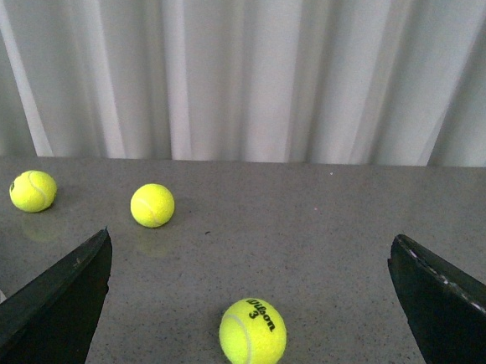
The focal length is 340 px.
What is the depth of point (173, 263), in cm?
46.2
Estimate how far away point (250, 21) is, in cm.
58.6
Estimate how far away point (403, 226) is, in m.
0.542
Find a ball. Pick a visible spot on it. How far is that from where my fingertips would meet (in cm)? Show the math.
Where the fingertips would meet: pixel (244, 242), depth ≈ 10.0 cm
Ball: pixel (252, 326), depth ≈ 32.2 cm
Ahead = object depth - fingertip depth = 32.2 - 10.0 = 22.2 cm
Right of the fingertips ≈ 2.5 cm
Down from the fingertips ≈ 13.2 cm
Total distance = √(ahead² + right² + down²) = √(22.2² + 2.5² + 13.2²) = 25.9 cm
